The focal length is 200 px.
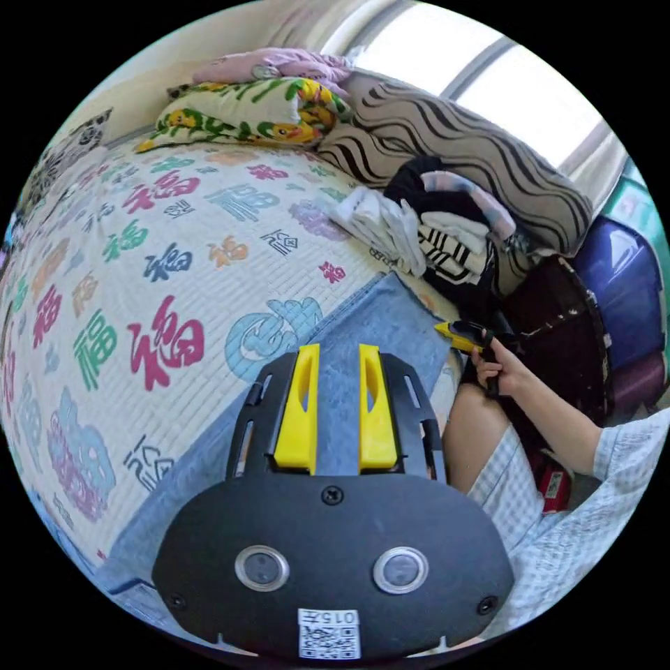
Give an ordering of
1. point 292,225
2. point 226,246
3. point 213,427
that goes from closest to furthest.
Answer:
point 213,427 < point 226,246 < point 292,225

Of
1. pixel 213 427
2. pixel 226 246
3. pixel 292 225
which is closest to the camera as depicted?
pixel 213 427

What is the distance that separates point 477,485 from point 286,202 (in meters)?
0.841

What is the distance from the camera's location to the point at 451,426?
0.383 meters

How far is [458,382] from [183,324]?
58.8 centimetres

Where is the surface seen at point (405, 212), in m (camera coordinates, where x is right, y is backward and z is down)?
(0.177, -0.435, -0.343)

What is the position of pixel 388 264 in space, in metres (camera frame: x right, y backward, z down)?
(0.132, -0.491, -0.206)

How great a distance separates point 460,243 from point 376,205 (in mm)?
256

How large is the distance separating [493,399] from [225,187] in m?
0.903

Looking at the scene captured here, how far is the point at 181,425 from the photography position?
0.195m

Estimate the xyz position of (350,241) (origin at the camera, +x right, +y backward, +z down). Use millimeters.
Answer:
(28, -467, -261)

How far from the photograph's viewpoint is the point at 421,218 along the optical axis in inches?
17.36

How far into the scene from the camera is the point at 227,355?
255 millimetres

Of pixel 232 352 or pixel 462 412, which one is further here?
pixel 462 412

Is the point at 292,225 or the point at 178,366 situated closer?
the point at 178,366

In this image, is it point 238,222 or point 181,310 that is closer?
point 181,310

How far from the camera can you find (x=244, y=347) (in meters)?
0.270

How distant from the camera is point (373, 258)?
0.475 m

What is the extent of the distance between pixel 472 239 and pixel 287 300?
48.2 cm

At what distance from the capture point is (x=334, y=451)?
0.234m

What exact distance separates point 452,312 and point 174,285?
69.1cm

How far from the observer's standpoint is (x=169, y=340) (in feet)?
0.736

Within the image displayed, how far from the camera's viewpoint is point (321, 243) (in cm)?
42.1
